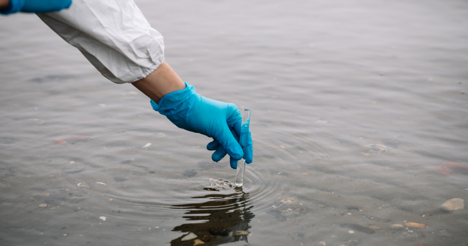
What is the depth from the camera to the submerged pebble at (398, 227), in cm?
228.7
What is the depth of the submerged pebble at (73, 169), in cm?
288.9
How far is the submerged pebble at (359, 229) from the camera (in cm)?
227.0
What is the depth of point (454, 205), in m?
2.504
